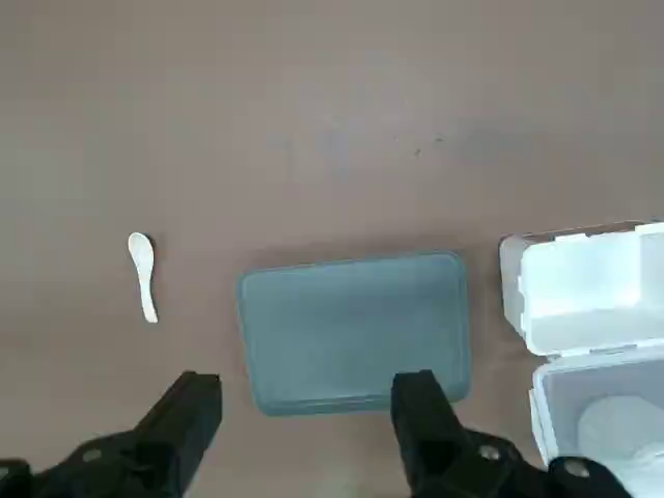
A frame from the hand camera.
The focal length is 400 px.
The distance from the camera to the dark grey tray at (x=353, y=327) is 0.626 m.
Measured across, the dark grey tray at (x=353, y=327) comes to 0.250 m.
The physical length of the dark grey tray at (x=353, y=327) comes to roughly 0.355 m.
